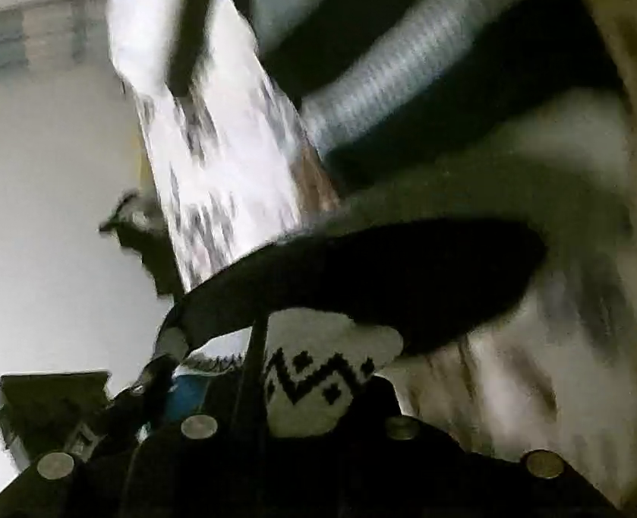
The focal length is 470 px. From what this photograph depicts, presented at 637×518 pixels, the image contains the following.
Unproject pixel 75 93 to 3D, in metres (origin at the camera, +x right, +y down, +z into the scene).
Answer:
(-1.151, -0.770, 1.922)

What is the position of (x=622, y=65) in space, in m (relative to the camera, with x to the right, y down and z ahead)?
(0.094, -0.056, 0.113)

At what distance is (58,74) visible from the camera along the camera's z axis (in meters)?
1.897

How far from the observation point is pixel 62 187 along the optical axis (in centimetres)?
180.0

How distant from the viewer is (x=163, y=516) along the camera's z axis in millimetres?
59

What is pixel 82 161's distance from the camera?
187.0cm

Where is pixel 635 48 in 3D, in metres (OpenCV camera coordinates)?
(0.096, -0.060, 0.107)

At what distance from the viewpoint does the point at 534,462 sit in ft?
0.243

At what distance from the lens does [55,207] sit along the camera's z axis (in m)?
1.766

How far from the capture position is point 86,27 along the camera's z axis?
1.782m

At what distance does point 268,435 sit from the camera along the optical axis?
0.085 m

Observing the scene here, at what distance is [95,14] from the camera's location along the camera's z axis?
5.668 feet
